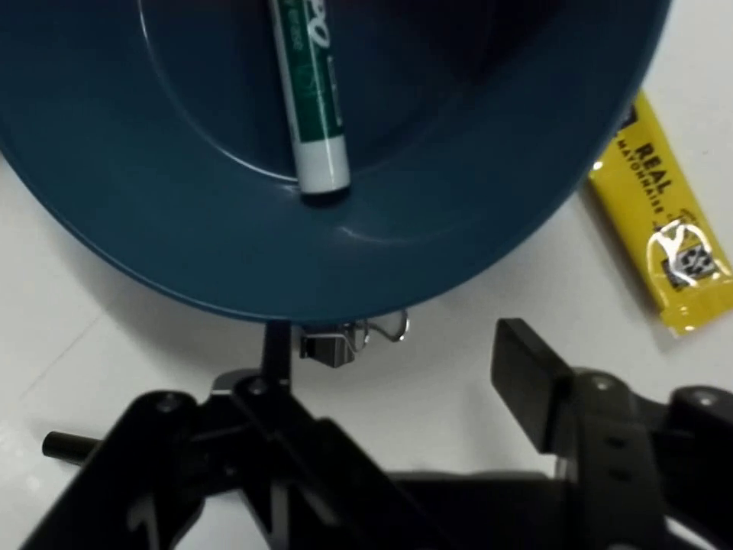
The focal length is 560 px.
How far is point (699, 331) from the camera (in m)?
0.186
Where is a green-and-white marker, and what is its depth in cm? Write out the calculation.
Location: (310, 155)
Opposite edges: (284, 98), (336, 90)
Apparent size = sqrt((336 - 284)**2 + (98 - 90)**2) = 53 px
Physical size ~ 1.7 cm
Depth = focal length * physical size / apparent size = 560 * 1.7 / 53 = 18.0 cm
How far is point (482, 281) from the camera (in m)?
0.200
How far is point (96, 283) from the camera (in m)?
0.235
